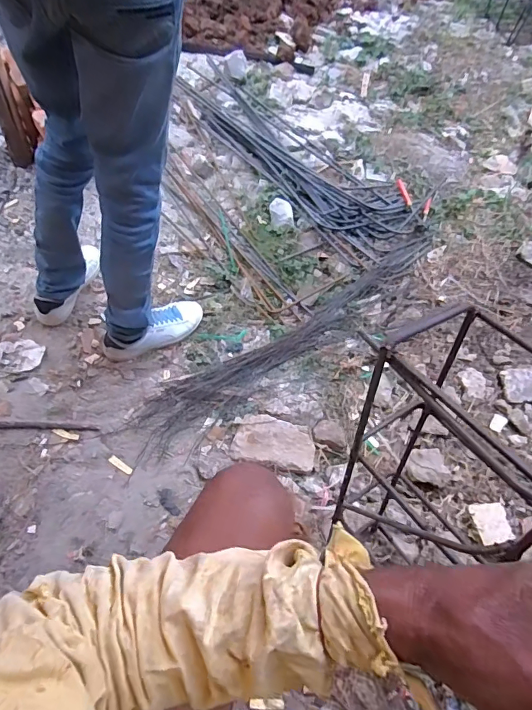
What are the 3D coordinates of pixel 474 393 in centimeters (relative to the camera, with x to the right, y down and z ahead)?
(49.6, 9.1, 105.4)

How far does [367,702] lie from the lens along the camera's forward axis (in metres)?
0.75

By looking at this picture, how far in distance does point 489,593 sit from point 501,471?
0.664 feet

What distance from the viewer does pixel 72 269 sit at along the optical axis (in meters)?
1.04

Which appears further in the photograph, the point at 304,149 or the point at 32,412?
the point at 304,149

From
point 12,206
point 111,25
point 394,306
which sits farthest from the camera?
point 12,206

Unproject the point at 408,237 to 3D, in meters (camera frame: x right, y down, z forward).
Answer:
(0.421, -0.346, 1.306)

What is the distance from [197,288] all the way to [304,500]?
0.63 metres

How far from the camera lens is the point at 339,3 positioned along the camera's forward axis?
222.6cm

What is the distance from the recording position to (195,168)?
1.48 meters

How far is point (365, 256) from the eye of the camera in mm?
1270

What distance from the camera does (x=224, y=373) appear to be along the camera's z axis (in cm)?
106.6

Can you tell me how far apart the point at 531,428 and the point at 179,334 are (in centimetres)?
85.4

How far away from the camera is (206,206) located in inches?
54.76

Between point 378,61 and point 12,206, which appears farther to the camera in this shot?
point 378,61

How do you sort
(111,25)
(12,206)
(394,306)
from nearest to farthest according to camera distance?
(111,25) < (394,306) < (12,206)

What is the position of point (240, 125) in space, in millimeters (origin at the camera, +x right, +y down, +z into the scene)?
(-91, -817, 1579)

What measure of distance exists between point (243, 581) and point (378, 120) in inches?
71.14

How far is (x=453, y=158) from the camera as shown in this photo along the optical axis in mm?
1571

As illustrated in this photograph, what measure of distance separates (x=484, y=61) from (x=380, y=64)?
431 mm

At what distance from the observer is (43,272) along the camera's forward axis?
101.7 centimetres

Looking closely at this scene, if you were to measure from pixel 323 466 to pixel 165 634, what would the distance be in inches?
29.40

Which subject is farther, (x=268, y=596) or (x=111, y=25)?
(x=111, y=25)
